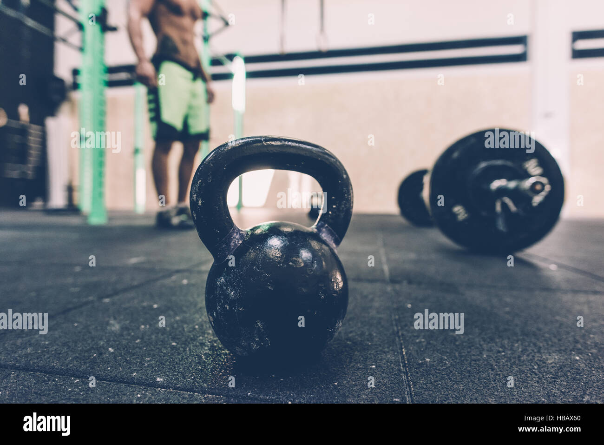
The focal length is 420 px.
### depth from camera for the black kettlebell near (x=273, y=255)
49.1 centimeters

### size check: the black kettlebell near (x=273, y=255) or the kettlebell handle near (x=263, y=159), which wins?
The black kettlebell

